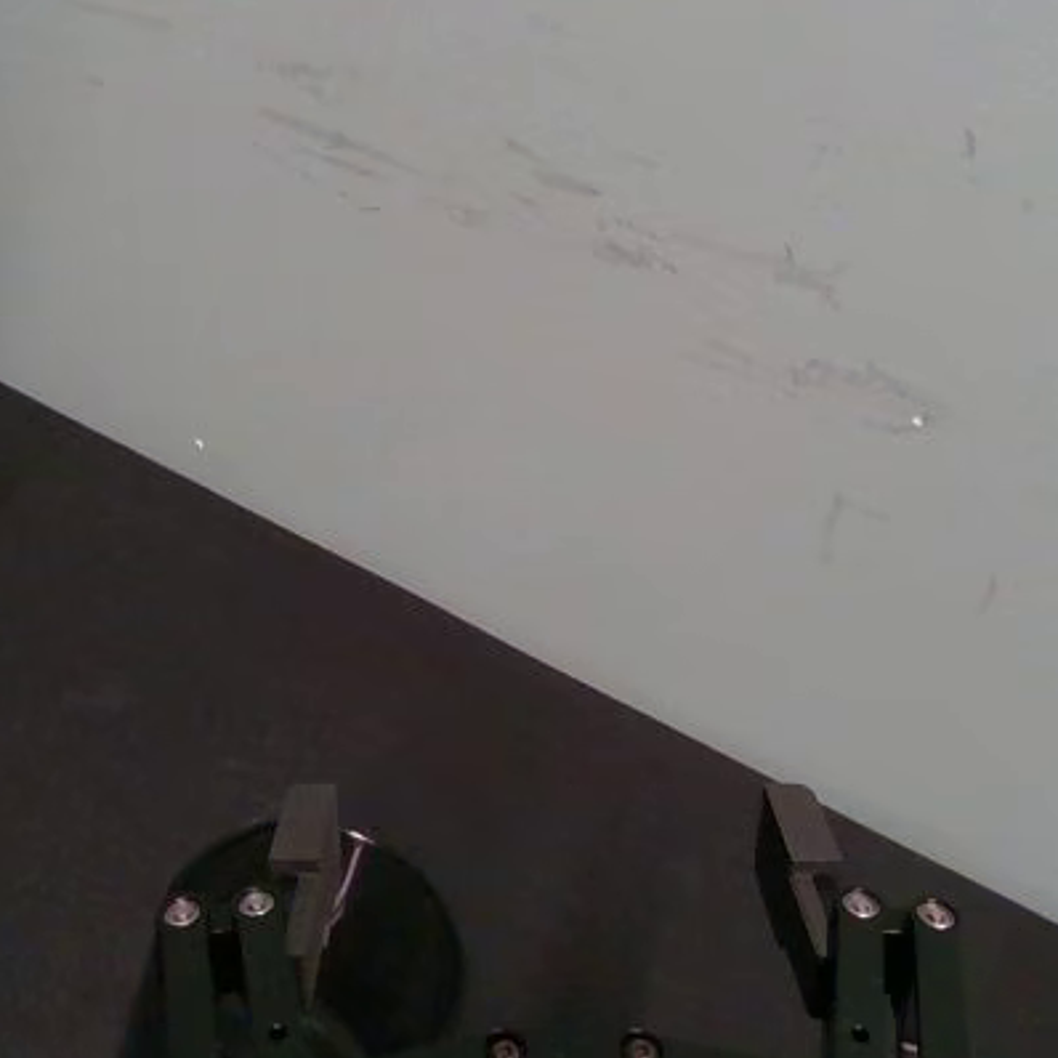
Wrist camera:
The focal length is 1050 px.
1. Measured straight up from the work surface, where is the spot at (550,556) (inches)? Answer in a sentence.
Its height is 1.5 inches.
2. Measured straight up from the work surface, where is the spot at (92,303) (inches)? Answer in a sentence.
Its height is 1.9 inches.
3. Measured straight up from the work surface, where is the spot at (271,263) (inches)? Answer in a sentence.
Its height is 4.0 inches.
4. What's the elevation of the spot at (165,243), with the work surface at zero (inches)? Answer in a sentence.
Its height is 3.5 inches.
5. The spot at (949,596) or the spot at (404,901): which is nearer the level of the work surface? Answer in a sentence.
It's the spot at (404,901).
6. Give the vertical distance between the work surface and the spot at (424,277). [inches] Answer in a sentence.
Its height is 4.9 inches.
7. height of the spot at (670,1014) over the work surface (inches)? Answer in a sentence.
It's 0.0 inches up.
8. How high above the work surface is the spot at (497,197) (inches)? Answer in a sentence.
It's 6.4 inches up.
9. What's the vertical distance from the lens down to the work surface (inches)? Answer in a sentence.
It's 9.4 inches up.
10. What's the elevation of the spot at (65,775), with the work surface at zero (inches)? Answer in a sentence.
It's 0.0 inches up.
